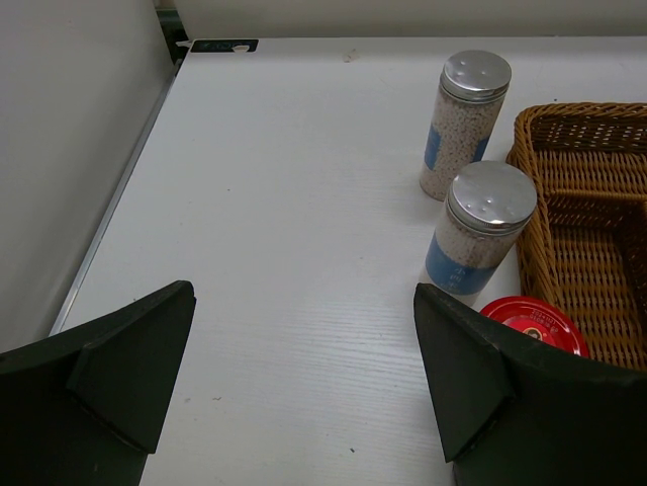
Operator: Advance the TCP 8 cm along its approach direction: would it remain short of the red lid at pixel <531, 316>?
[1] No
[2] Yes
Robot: [1]
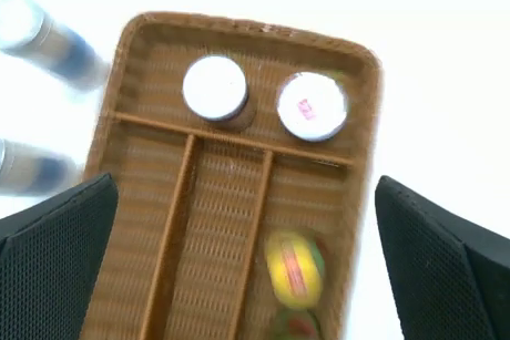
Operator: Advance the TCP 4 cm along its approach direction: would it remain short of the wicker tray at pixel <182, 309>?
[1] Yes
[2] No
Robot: [1]
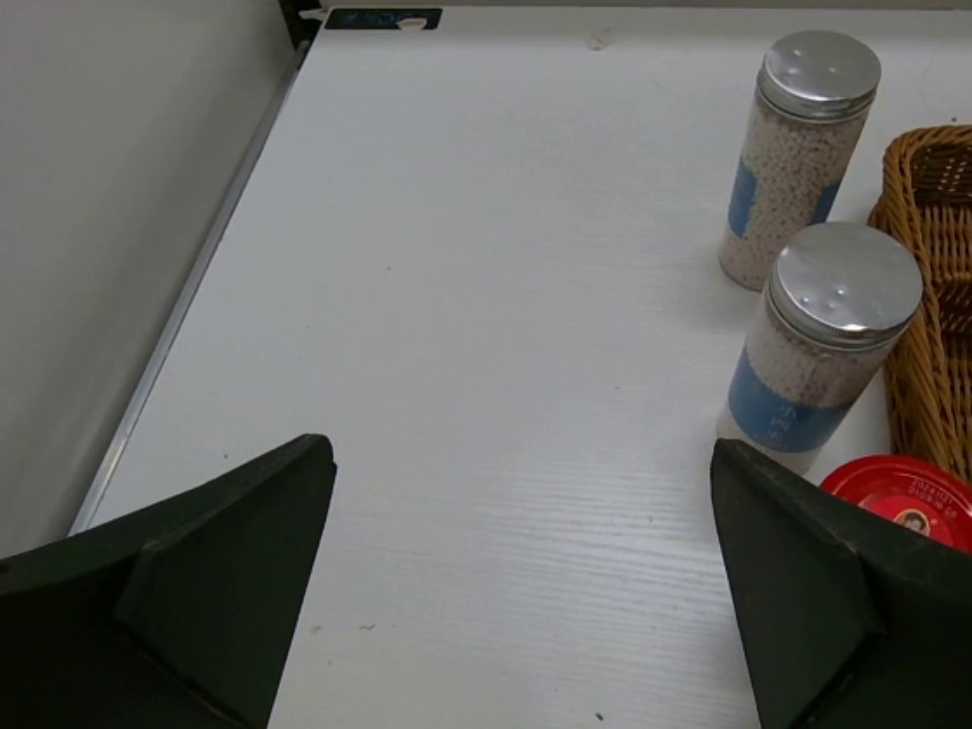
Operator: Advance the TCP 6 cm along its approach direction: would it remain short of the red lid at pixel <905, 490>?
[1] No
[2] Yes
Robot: [1]
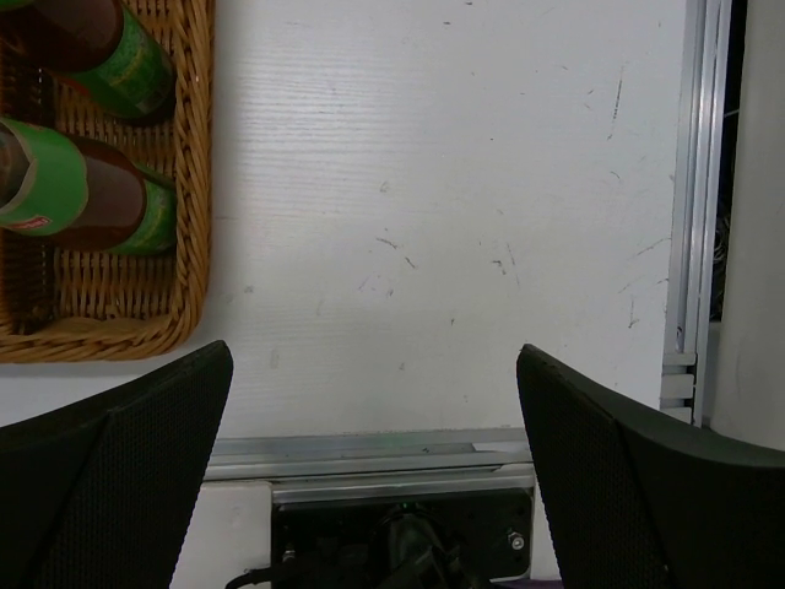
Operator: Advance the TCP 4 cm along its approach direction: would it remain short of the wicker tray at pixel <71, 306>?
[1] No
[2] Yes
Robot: [2]
